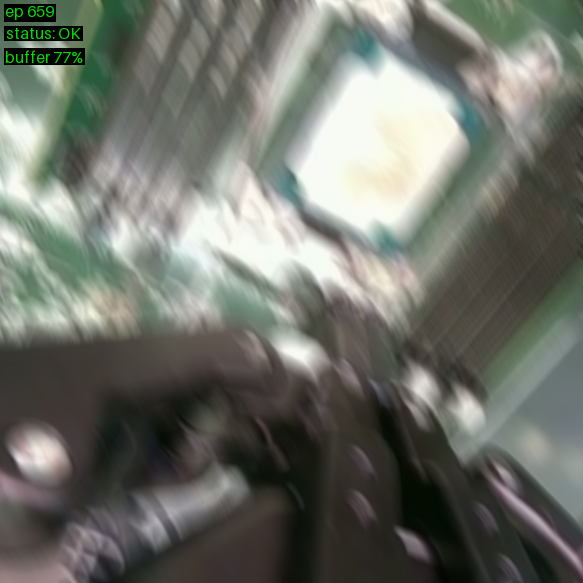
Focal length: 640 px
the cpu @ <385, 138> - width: 43 mm
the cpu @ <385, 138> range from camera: 192 mm
